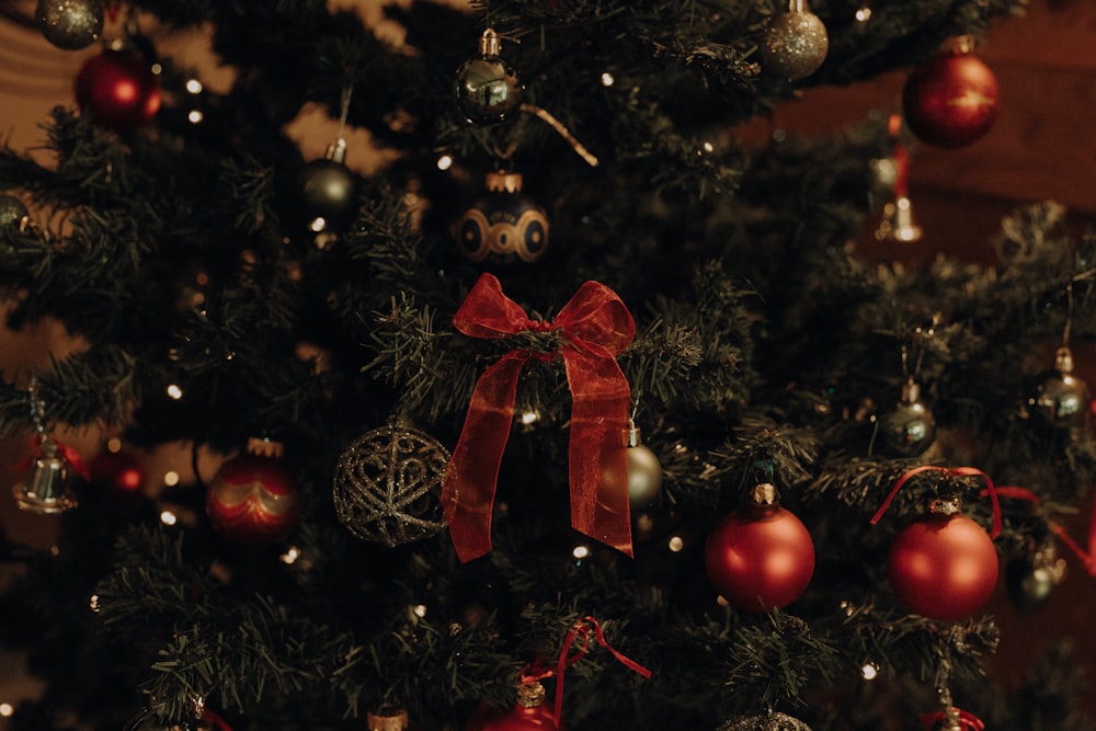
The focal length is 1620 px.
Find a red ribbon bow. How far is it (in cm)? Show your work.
Pixel: (589, 414)
Endpoints: (486, 552), (582, 285)
Size in pixels = sqrt((582 - 486)^2 + (552 - 285)^2) = 284 px
Actual size: about 16.3 cm
Distance from the camera = focal length * actual size / size in pixels = 1620 * 16.3 / 284 = 93.0 cm
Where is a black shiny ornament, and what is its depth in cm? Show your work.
Pixel: (329, 193)
Endpoints: (321, 247), (337, 140)
Size in pixels = sqrt((337 - 321)^2 + (247 - 140)^2) = 108 px
Actual size: about 7.0 cm
Distance from the camera = focal length * actual size / size in pixels = 1620 * 7.0 / 108 = 105.0 cm
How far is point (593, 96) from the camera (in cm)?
105.9
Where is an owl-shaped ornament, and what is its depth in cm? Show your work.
Pixel: (503, 225)
Endpoints: (495, 267), (512, 172)
Size in pixels = sqrt((512 - 495)^2 + (267 - 172)^2) = 97 px
Actual size: about 6.2 cm
Distance from the camera = focal length * actual size / size in pixels = 1620 * 6.2 / 97 = 103.5 cm
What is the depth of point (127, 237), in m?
1.07
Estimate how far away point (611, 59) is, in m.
1.03
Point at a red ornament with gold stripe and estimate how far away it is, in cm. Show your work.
Pixel: (254, 497)
Endpoints: (243, 543), (265, 440)
Size in pixels = sqrt((265 - 243)^2 + (543 - 440)^2) = 105 px
Actual size: about 7.0 cm
Distance from the camera = focal length * actual size / size in pixels = 1620 * 7.0 / 105 = 108.0 cm
